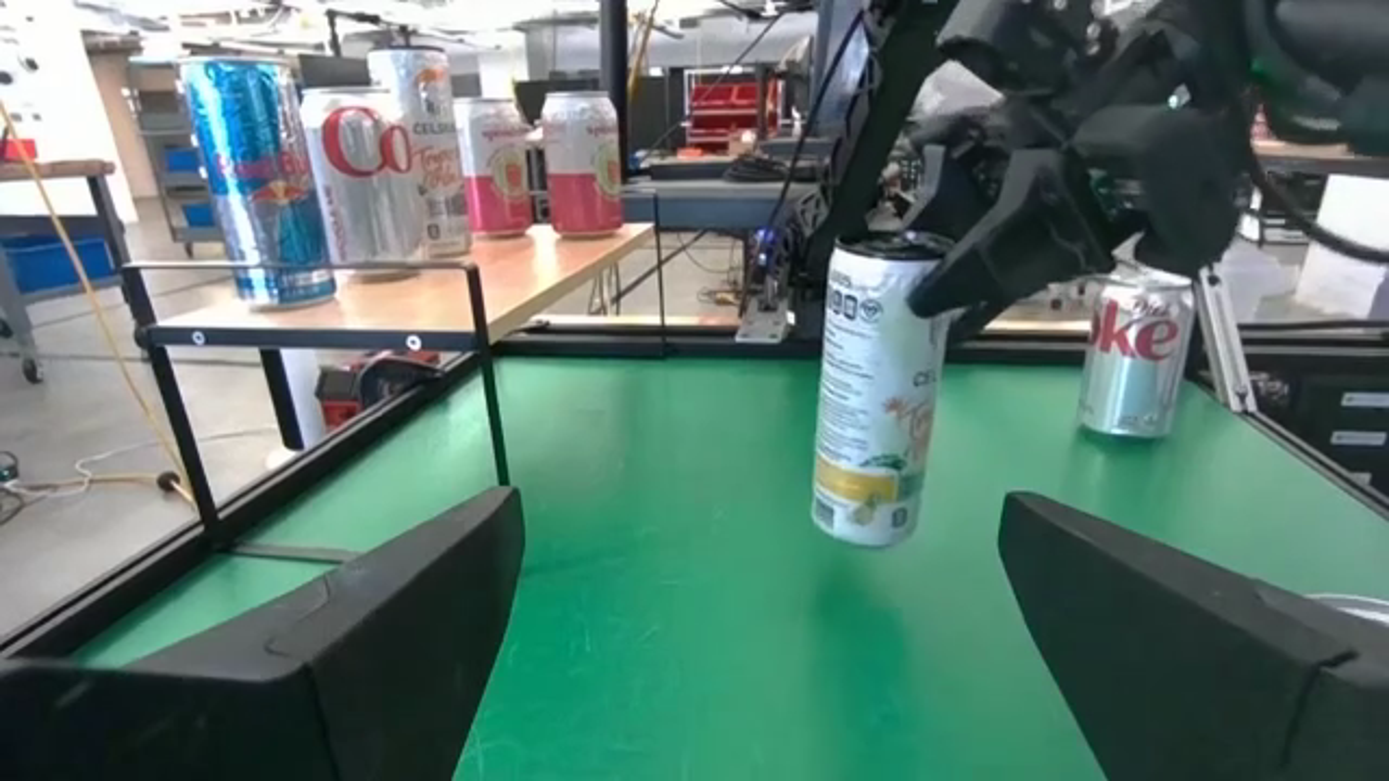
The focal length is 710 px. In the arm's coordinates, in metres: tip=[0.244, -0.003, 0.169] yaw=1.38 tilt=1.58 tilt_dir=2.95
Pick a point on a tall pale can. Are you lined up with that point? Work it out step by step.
Tall pale can: pixel (871, 389)
Spot straight below the gripper: below the picture
Gap right in the picture ~ 0.065 m
Gap up in the picture ~ 0.202 m
Picture right, in the arm's axes = (cos(yaw), sin(yaw)) = (cos(1.38), sin(1.38)) = (0.190, 0.982)
Picture up, in the arm's axes = (-sin(yaw), cos(yaw)) = (-0.982, 0.190)
Move = gap right * picture right + gap up * picture up = 0.065 * (0.190, 0.982) + 0.202 * (-0.982, 0.190) = (-0.186, 0.102) m
Goal = tip + move = (0.244, -0.003) + (-0.186, 0.102) = (0.058, 0.099) m
Length of the move = sqrt((-0.186)**2 + 0.102**2) = 0.212 m
Lined up (within 0.02 m)? 0.212 >= 0.02, so no
